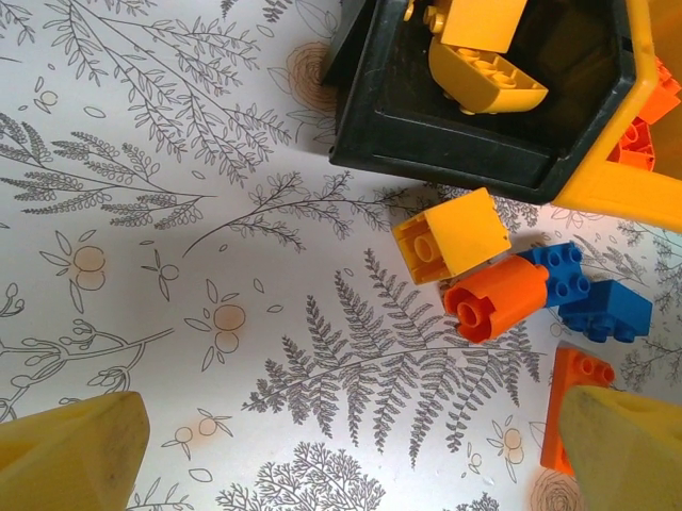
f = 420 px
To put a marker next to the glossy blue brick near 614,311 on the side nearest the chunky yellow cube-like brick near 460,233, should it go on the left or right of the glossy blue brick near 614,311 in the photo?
left
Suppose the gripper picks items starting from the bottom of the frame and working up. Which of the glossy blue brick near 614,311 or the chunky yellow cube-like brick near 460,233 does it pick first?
the glossy blue brick
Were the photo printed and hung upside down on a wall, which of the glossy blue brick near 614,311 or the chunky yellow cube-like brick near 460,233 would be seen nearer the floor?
the chunky yellow cube-like brick
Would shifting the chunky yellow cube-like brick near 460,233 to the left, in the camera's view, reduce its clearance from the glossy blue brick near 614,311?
no
